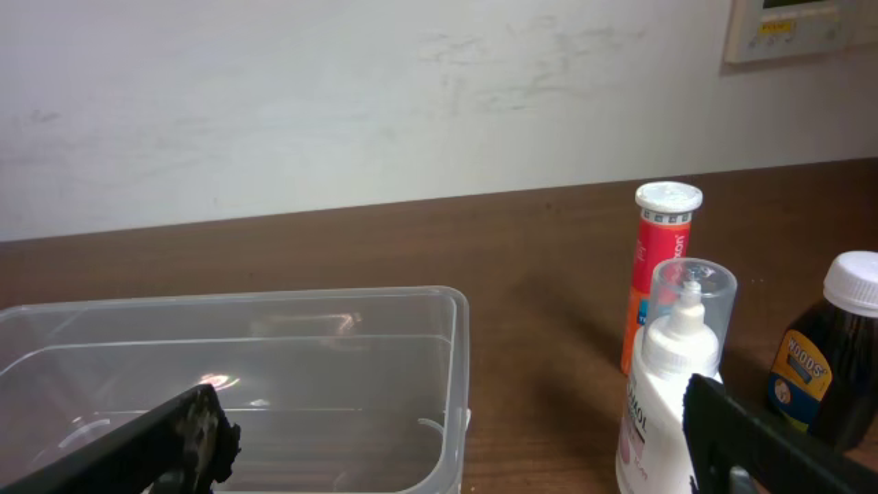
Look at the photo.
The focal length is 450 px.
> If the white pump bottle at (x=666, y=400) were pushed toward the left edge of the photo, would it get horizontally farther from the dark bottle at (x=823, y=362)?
yes
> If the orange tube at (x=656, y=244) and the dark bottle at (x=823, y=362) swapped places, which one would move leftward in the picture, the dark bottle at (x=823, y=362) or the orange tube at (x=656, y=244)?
the dark bottle
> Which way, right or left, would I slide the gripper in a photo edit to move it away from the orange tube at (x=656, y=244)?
left
